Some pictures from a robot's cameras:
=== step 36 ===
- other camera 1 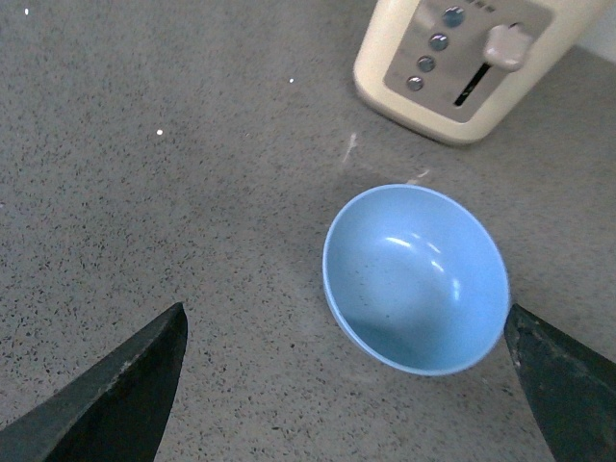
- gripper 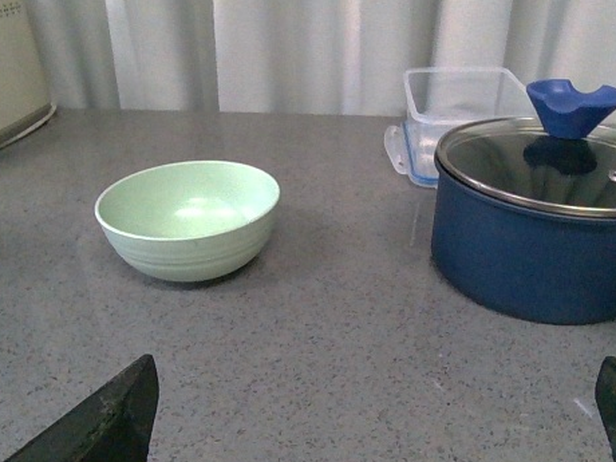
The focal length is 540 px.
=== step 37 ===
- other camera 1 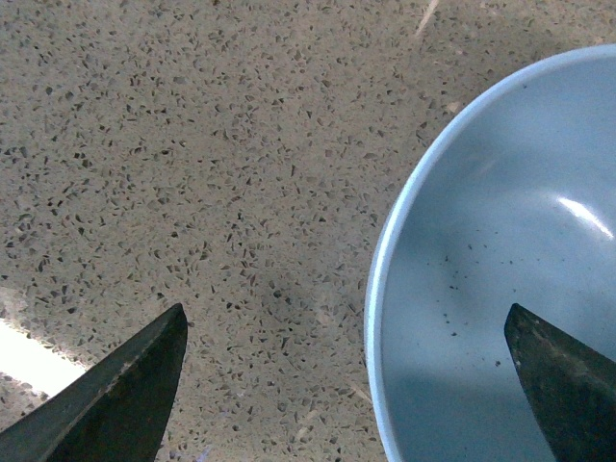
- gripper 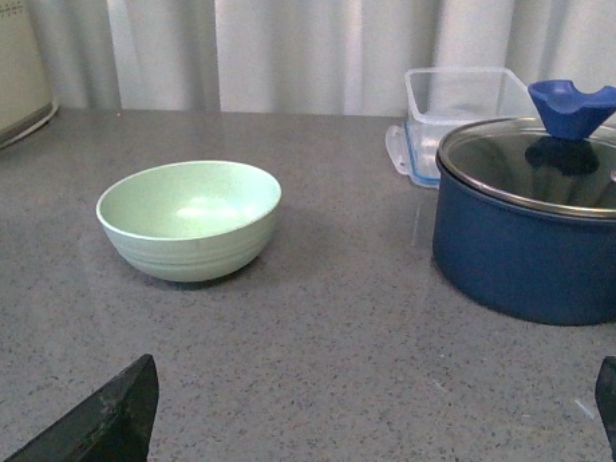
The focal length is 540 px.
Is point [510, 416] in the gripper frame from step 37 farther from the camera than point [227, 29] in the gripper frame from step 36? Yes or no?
No.
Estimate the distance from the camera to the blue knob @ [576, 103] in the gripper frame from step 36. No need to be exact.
13 in.
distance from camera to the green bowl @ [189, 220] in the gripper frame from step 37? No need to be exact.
18 in.
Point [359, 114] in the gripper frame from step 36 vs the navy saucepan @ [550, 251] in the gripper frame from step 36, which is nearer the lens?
The navy saucepan @ [550, 251] in the gripper frame from step 36.
